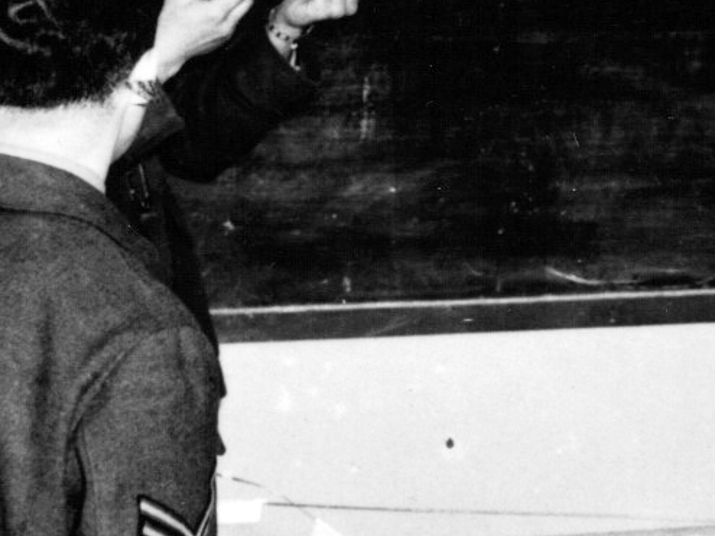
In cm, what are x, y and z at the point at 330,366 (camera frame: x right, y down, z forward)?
(-5, 17, 316)

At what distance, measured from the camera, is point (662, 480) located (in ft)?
10.9

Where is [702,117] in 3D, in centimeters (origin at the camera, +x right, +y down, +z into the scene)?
(60, -26, 317)

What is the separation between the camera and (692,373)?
3.28m

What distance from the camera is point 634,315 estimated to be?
3.22 metres

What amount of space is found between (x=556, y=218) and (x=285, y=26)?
62 centimetres

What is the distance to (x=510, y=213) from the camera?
3.15 m

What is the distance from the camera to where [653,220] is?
3.19 metres

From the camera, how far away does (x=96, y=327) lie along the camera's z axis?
161 cm

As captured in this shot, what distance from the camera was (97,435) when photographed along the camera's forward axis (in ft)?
5.17

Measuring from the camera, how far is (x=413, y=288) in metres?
3.15

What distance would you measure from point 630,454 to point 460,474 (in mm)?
313

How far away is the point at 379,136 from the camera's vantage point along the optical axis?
10.1ft

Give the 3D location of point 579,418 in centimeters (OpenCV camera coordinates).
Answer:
(39, 26, 327)

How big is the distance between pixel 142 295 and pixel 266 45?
1270mm

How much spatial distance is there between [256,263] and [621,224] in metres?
0.63
